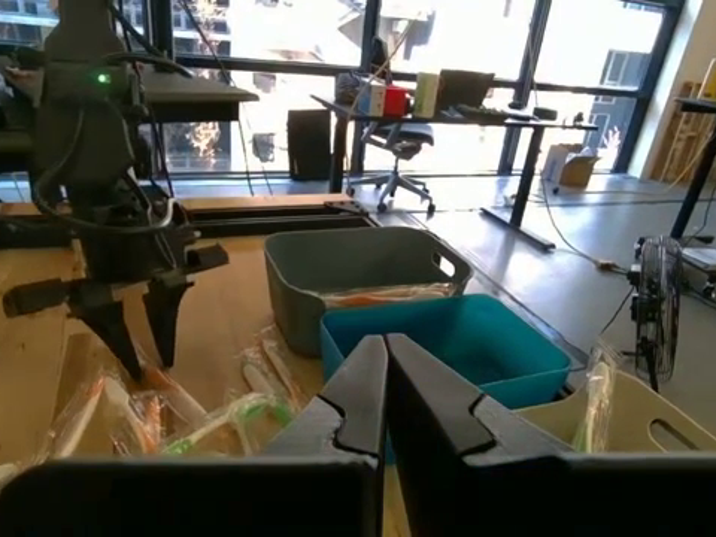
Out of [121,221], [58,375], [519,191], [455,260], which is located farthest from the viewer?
[519,191]

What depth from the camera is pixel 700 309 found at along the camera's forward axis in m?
2.582

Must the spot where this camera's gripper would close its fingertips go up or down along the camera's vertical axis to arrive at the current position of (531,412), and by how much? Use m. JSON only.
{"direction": "down", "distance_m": 0.084}

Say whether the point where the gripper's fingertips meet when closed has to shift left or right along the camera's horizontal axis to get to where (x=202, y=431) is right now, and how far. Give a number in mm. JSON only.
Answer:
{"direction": "left", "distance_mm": 117}

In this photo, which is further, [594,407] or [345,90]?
[345,90]

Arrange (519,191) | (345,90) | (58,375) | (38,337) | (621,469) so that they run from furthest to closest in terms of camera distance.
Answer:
(519,191)
(345,90)
(38,337)
(58,375)
(621,469)

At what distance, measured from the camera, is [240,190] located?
336.9 cm

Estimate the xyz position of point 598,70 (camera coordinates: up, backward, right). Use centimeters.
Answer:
(175.5, -432.4, 213.7)

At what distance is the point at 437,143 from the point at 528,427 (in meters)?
4.113

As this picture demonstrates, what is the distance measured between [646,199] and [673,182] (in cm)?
74.2

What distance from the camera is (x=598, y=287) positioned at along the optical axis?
2.657m

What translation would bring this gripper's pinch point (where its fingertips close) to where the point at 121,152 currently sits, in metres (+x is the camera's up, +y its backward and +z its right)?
(0.102, -0.235, -0.179)

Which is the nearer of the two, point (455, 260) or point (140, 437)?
point (140, 437)

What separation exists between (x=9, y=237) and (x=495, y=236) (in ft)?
9.643

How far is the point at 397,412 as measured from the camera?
3.51 inches

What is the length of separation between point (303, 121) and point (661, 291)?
245.1 centimetres

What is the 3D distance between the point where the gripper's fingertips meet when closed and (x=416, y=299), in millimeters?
383

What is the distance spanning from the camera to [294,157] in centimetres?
345.5

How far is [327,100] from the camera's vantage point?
2563 millimetres

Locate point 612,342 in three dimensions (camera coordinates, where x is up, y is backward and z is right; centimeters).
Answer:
(-32.4, -213.6, 111.2)

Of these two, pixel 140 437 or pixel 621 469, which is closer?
pixel 621 469

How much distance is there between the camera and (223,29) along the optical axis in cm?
320.1

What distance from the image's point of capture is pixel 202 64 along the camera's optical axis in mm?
3250

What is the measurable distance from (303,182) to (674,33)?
363.7cm

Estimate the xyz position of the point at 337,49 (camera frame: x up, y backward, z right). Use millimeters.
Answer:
(1566, -3458, -146)

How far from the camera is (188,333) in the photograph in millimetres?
484

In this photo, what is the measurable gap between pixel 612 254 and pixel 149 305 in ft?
10.484
